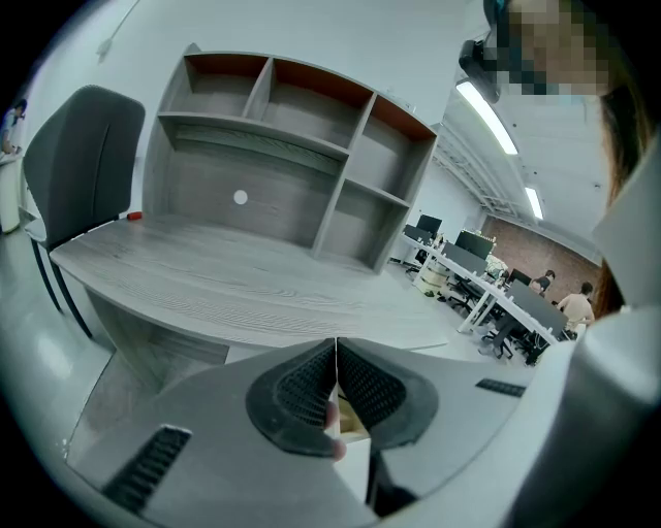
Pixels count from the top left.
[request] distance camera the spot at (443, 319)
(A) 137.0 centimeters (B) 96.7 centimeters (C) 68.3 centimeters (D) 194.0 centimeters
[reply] D
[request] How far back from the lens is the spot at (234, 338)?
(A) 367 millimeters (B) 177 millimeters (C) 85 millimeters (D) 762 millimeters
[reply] B
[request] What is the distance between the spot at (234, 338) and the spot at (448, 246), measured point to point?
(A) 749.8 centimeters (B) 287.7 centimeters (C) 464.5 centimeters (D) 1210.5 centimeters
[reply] B
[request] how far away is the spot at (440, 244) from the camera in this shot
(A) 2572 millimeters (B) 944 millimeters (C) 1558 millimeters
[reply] A
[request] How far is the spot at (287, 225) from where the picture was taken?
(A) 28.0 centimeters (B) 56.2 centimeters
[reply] B
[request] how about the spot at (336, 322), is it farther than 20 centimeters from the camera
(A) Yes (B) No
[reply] A
